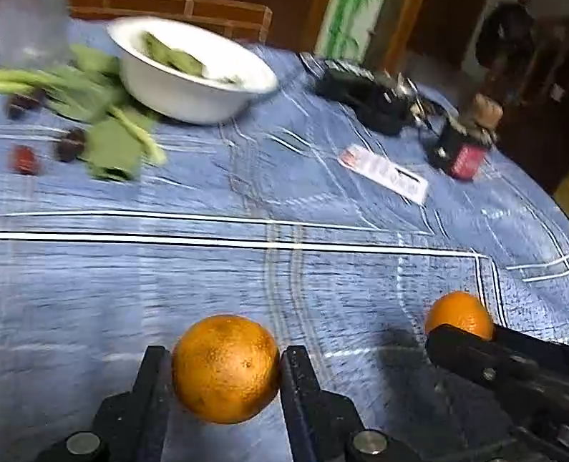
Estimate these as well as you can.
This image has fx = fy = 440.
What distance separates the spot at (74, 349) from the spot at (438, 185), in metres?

The distance is about 0.362 m.

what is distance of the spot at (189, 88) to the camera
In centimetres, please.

Roughly 32.0 cm from the viewpoint.

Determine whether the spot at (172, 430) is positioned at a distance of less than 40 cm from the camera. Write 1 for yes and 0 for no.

1

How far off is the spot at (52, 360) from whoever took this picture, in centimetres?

17.1 cm or so.

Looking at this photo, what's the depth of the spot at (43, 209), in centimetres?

It's 22.9 cm away.

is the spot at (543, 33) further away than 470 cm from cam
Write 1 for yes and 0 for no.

0

